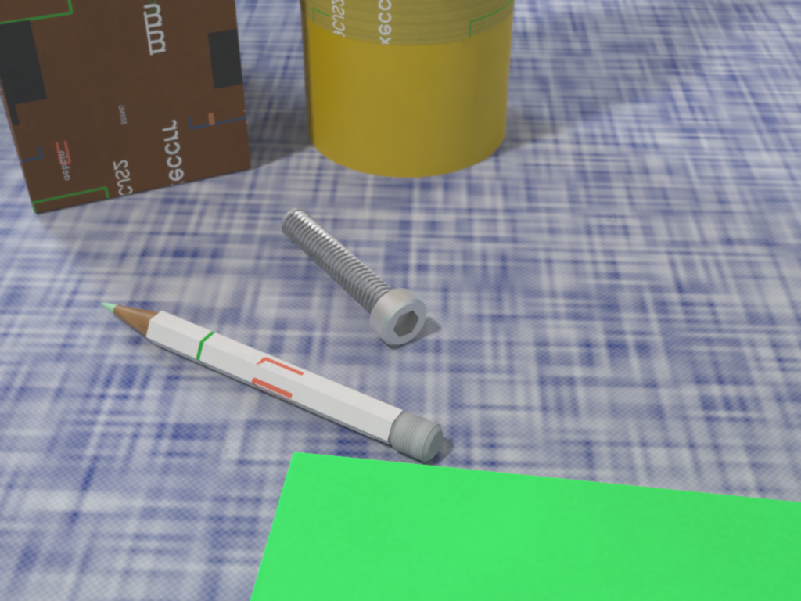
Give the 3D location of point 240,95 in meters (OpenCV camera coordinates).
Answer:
(-0.043, -0.056, 0.287)

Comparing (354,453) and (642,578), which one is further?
(354,453)

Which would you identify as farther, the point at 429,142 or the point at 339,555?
the point at 429,142

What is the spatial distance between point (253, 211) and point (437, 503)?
171mm

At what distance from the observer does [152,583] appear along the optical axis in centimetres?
18.9

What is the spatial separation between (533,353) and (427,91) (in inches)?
3.29

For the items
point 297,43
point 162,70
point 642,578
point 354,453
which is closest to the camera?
point 642,578

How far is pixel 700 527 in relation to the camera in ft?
0.405

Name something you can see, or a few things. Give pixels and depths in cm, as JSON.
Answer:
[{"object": "bolt", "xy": [357, 281], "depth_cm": 24.6}]

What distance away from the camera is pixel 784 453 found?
0.215 m

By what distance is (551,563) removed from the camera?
11.9cm

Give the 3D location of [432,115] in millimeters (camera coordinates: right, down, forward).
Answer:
(9, -50, 288)

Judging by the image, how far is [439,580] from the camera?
0.385 ft

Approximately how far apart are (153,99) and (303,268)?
0.061 metres

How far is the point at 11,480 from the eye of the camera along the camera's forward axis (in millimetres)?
208

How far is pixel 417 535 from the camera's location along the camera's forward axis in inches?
4.82

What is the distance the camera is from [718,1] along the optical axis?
400 millimetres

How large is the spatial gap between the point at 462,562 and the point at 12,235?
0.641ft
